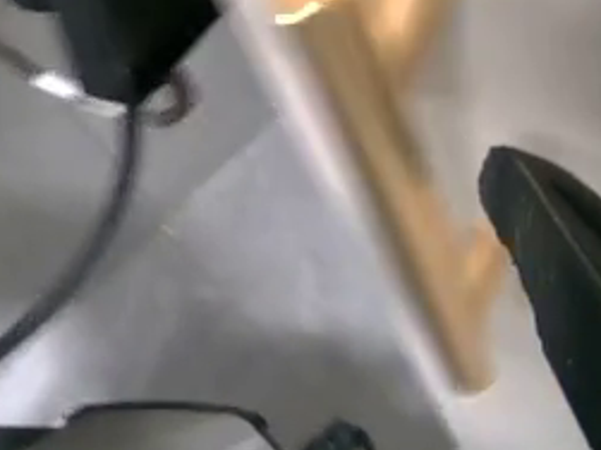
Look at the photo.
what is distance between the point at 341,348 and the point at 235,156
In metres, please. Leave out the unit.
0.260
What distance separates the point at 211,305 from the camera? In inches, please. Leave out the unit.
35.8
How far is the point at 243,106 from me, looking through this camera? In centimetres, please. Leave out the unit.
90.1
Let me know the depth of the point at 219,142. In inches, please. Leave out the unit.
35.9
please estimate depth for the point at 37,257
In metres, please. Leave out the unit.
0.848
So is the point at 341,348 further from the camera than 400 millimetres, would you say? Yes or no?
yes
